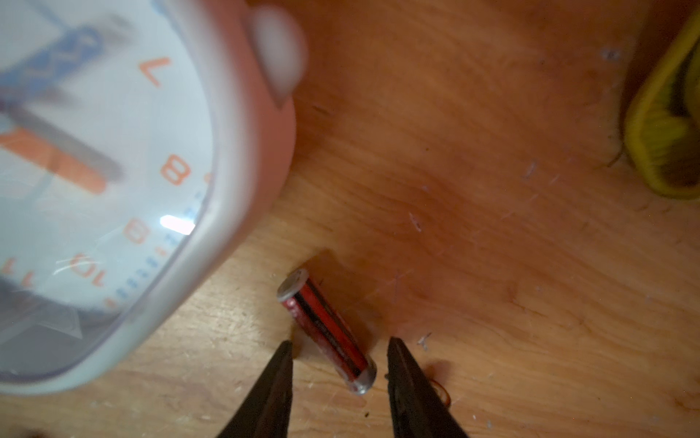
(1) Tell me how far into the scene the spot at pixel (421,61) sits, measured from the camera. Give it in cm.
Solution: It's 8.0 centimetres away.
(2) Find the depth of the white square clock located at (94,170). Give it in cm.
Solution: Approximately 4.7 centimetres.
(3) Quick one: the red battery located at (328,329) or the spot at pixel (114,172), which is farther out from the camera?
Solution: The red battery located at (328,329) is more distant.
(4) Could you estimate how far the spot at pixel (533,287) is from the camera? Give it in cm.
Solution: It's about 10.2 centimetres away.
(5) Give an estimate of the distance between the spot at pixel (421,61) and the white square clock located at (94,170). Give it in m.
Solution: The distance is about 0.089 metres.
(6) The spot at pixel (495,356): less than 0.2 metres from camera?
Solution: yes
